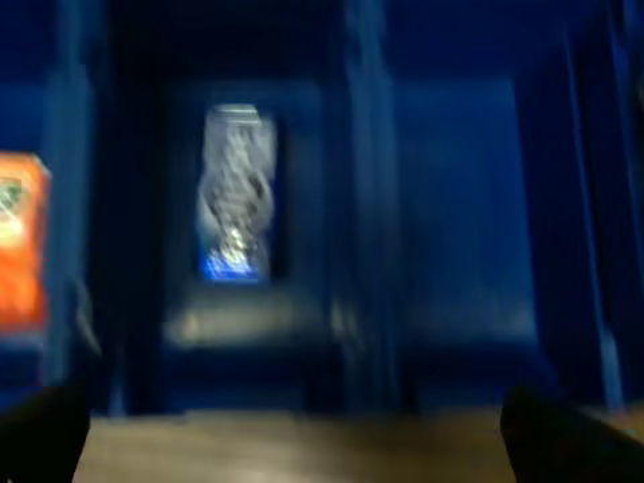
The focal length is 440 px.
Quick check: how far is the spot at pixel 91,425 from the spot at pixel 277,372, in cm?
roughly 9.4 centimeters

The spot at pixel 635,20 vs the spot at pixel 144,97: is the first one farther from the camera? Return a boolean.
false

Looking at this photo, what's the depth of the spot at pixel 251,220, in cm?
roughly 19.2 centimeters

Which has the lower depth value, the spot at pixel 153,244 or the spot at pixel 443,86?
the spot at pixel 153,244

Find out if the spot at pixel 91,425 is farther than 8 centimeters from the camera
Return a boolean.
true

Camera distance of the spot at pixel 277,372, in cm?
roughly 19.3 centimeters

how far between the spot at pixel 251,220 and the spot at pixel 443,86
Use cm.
roughly 12.6 centimeters

